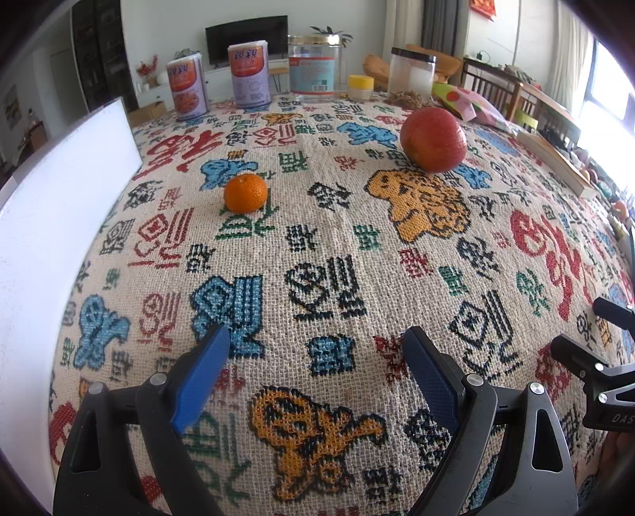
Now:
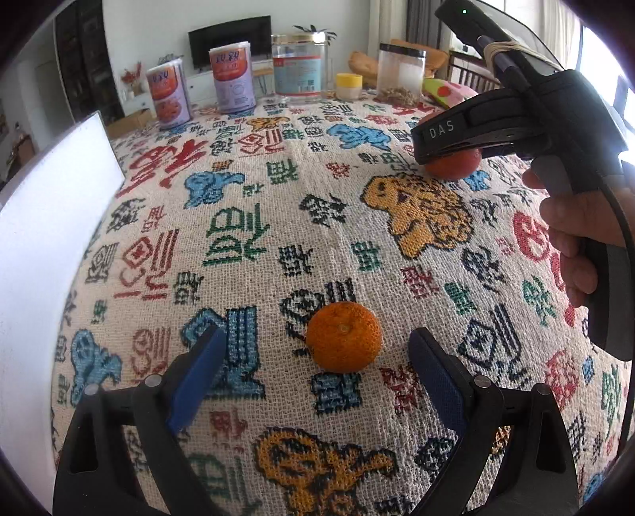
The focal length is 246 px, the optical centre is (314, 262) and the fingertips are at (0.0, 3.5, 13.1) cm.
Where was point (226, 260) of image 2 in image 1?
[237, 236]
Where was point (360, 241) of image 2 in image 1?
[361, 225]
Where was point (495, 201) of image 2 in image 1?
[493, 198]
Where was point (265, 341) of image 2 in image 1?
[269, 305]
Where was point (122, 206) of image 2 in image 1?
[139, 187]
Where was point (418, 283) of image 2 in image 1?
[414, 264]
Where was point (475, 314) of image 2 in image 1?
[467, 296]
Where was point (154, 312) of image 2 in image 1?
[165, 279]
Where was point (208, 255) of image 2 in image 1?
[221, 230]
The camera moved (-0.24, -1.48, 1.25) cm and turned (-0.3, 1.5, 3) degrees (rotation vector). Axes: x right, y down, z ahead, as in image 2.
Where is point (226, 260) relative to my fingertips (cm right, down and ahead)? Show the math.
Match in image 1: (237, 236)
Lens distortion: too large to triangulate
Depth ≈ 14.5 cm
Right of the camera ≈ -5.5 cm
Down from the camera ≈ -0.1 cm
Offset = (right, down, depth) - fingertips = (-5.5, -0.1, 14.5) - (0.0, 3.5, 13.1) = (-5.5, -3.6, 1.4) cm
If I closed now, would that point be between the fingertips? no
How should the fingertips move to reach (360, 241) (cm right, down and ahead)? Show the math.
Match in image 1: (361, 225)
Lens distortion: too large to triangulate
Depth ≈ 15.2 cm
Right of the camera = (x - centre x) * depth / focal length = (360 - 314) * 15.2 / 246 = 2.8 cm
Down from the camera = (y - centre y) * depth / focal length = (241 - 262) * 15.2 / 246 = -1.3 cm
Offset = (right, down, depth) - fingertips = (2.8, -1.3, 15.2) - (0.0, 3.5, 13.1) = (2.8, -4.8, 2.1) cm
If I closed now, would that point be between the fingertips? no
